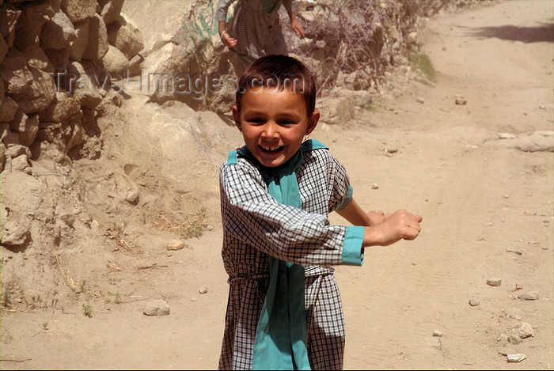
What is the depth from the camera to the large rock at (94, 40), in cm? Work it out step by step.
Opposite edges: (98, 14), (91, 60)
Actual size across the view: about 37.9 cm
Size in the image = sqrt((98 - 91)^2 + (60 - 14)^2) = 47 px
Focal length: about 560 px
Depth = focal length * actual size / size in the image = 560 * 37.9 / 47 = 451.6 cm
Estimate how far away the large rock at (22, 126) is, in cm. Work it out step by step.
Opposite edges: (23, 111), (23, 145)
Actual size across the view: about 21.7 cm
Size in the image = 145 - 111 = 34 px
Depth = focal length * actual size / size in the image = 560 * 21.7 / 34 = 357.4 cm
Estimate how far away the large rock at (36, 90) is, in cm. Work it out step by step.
Opposite edges: (48, 74), (25, 113)
Actual size across the view: about 30.0 cm
Size in the image = sqrt((48 - 25)^2 + (113 - 74)^2) = 45 px
Depth = focal length * actual size / size in the image = 560 * 30.0 / 45 = 373.3 cm
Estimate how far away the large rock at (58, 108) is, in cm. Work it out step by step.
Opposite edges: (39, 113), (77, 113)
Actual size across the view: about 26.0 cm
Size in the image = 77 - 39 = 38 px
Depth = focal length * actual size / size in the image = 560 * 26.0 / 38 = 383.2 cm
